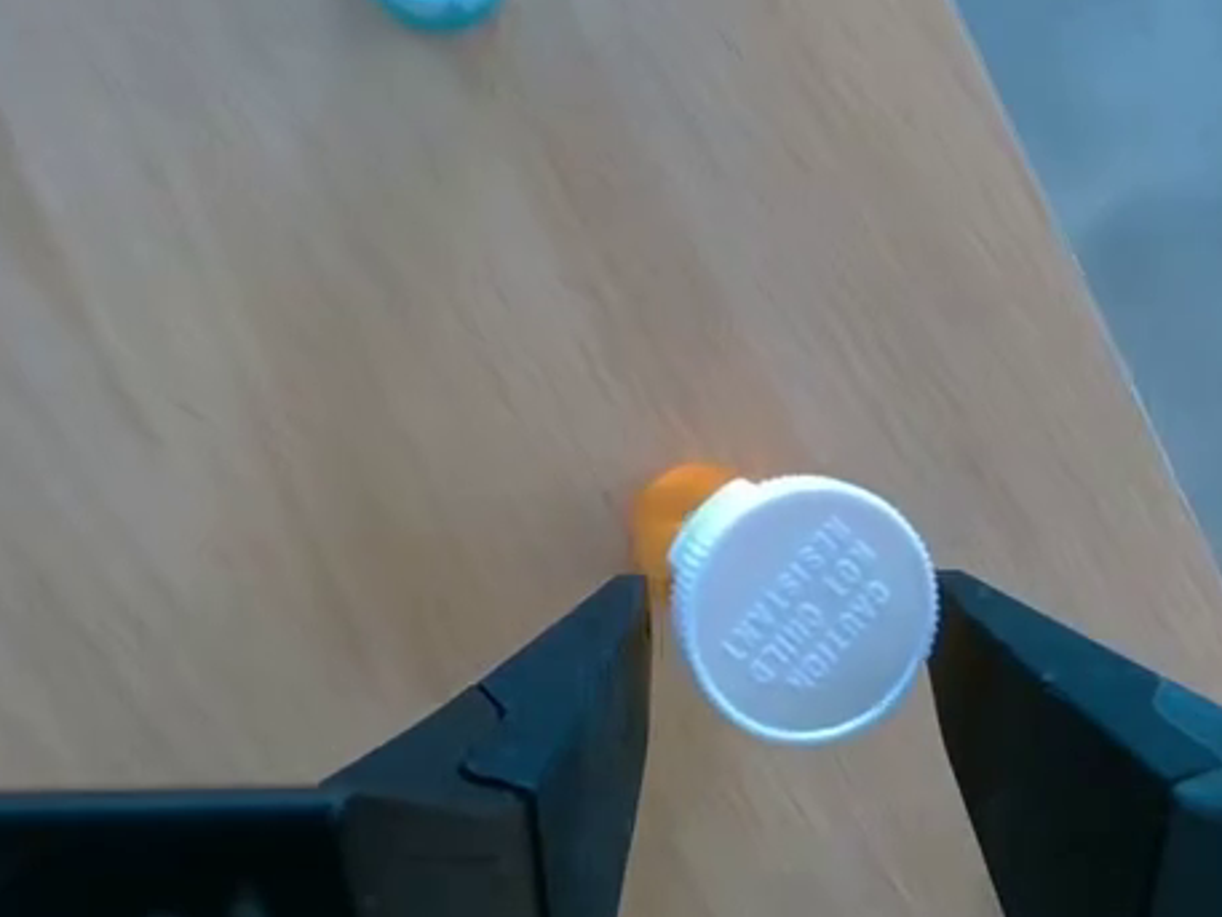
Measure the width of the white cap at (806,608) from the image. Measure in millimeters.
The white cap at (806,608): about 27 mm.
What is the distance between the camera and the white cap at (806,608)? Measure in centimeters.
Close to 8.7 cm.
